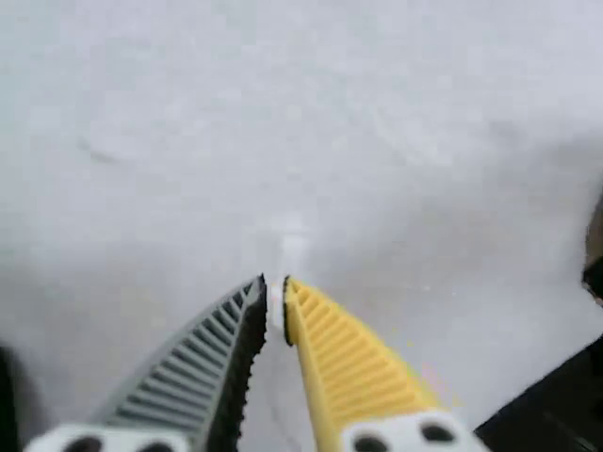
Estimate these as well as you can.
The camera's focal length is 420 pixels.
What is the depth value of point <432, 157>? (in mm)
191 mm.
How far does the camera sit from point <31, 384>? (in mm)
235 mm.
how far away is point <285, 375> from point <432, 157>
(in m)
0.136 m.
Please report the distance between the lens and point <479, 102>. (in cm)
18.3 cm.
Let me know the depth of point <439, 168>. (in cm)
19.3 cm.
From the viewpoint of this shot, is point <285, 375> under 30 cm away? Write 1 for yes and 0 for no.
1
